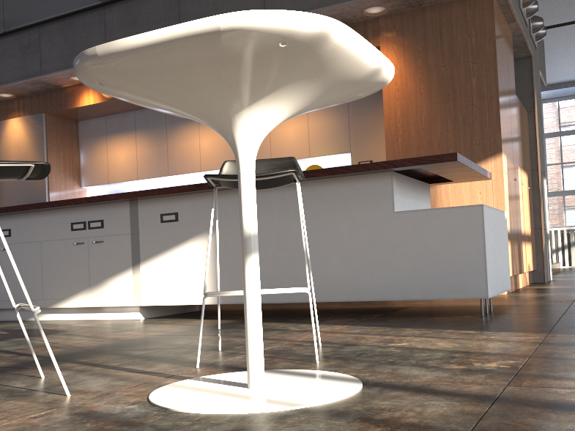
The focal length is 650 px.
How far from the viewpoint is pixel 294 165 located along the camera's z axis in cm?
279

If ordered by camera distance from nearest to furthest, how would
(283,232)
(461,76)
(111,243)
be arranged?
(283,232)
(111,243)
(461,76)

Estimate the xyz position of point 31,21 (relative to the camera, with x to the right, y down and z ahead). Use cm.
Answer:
(-362, -273, 934)

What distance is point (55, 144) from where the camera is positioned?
27.7ft

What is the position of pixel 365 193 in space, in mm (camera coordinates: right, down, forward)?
(496, -136, 4116)

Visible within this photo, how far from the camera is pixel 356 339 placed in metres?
2.98

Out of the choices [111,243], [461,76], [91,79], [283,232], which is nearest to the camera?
[91,79]

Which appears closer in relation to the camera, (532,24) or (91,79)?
(91,79)

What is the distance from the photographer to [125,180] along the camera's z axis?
332 inches

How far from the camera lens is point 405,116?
6202 mm

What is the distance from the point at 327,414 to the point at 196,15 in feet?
19.4

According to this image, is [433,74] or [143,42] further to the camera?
[433,74]

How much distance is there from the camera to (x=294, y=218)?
434 centimetres

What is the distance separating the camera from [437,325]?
11.3ft

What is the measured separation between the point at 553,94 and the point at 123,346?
13.4 m

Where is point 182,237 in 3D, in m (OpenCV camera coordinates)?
(-0.77, 0.16, 4.75)

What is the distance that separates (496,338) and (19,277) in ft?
6.33

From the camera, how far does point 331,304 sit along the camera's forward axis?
5.59 m

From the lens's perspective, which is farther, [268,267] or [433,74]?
[433,74]

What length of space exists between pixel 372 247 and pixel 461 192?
2.17 m

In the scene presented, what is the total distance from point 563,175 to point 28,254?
11993mm

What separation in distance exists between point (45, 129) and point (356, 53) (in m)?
7.42

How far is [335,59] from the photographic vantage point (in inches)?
67.0
